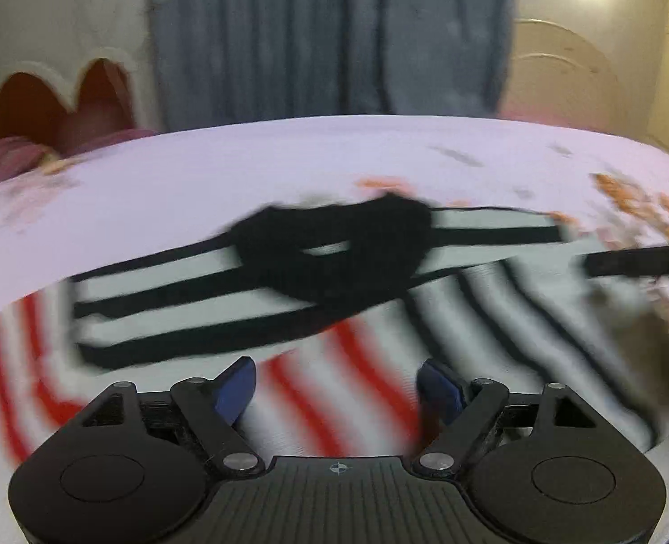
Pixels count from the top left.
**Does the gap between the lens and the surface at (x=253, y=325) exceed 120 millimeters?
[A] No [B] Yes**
[B]

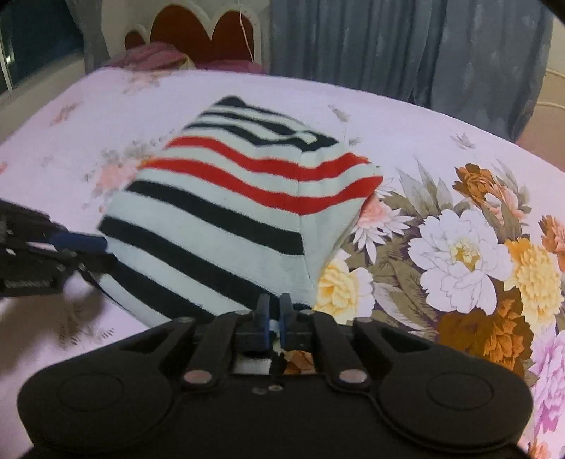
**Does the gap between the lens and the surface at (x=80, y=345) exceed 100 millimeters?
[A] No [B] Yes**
[B]

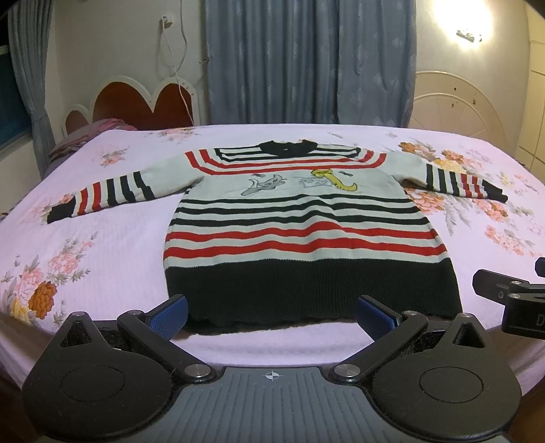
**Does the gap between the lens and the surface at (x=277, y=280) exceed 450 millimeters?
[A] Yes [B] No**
[B]

